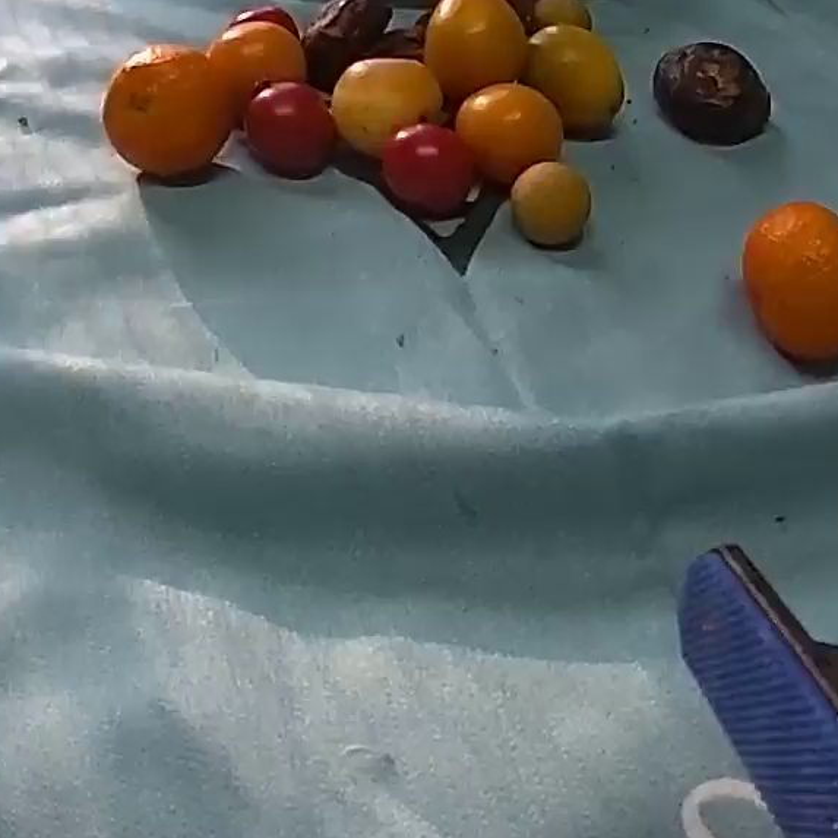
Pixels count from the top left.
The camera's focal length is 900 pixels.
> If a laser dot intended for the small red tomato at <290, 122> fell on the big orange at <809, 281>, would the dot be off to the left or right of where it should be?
Right
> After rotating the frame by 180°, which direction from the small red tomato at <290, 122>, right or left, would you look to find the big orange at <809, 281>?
Left
